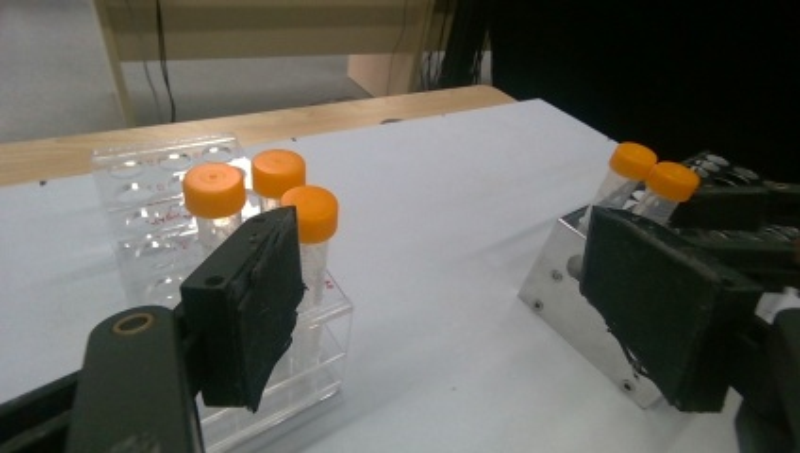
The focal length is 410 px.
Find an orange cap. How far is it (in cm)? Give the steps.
Location: (316, 202)
Endpoints: (309, 185), (309, 242)
Span in the image = 242 - 185 = 57 px
Actual span ~ 2.1 cm
Distance from the camera = focal length * actual span / span in the image = 410 * 2.1 / 57 = 15.1 cm
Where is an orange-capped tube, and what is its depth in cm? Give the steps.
Location: (278, 165)
Endpoints: (253, 180), (304, 180)
Span in the image = 304 - 253 = 51 px
Actual span ~ 1.9 cm
Distance from the camera = focal length * actual span / span in the image = 410 * 1.9 / 51 = 15.3 cm
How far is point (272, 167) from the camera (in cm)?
15.6
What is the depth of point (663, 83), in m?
0.98
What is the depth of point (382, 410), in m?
0.21
